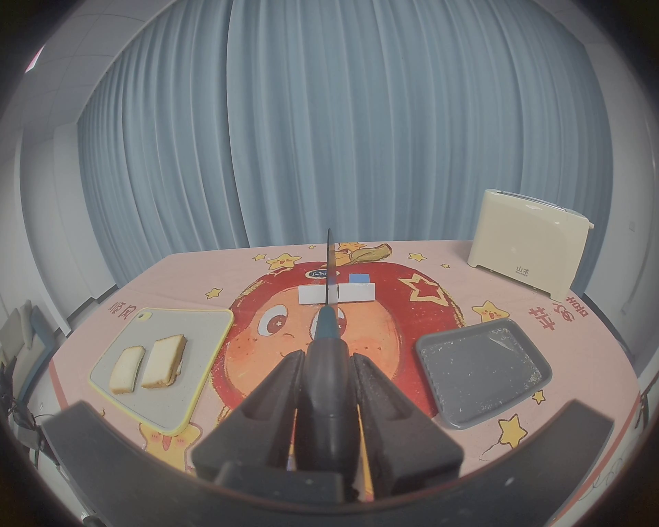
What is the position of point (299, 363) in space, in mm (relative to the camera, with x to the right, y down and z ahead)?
(-14, 47, 76)

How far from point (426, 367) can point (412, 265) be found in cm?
23.6

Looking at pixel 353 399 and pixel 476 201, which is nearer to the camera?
pixel 353 399

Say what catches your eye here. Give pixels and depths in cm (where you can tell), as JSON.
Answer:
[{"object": "dark grey tray", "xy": [480, 370], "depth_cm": 13.6}, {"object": "cream toaster", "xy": [528, 240]}, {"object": "grey cutting board", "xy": [205, 343], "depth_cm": 20.0}, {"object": "table", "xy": [385, 260], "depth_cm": 37.6}, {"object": "knife", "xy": [328, 323], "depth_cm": 8.7}]

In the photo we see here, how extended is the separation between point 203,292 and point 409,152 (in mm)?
940

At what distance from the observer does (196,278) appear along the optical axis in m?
0.365

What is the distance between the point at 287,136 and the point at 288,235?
1.759 feet

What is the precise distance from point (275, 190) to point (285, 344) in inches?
33.44

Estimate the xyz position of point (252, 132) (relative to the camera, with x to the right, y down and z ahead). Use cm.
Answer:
(-40.4, -69.0, 76.1)

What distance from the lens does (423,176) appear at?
2.490 ft

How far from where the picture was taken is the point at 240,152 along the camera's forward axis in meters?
0.778

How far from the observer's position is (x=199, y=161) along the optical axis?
81.6cm

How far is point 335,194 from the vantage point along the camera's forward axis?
0.860 meters

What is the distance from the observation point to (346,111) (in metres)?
0.653

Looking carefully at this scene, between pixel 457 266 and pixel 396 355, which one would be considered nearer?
pixel 396 355

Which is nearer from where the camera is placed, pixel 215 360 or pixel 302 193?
pixel 215 360

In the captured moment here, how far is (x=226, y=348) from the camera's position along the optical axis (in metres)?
0.199

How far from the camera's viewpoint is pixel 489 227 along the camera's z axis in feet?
0.869
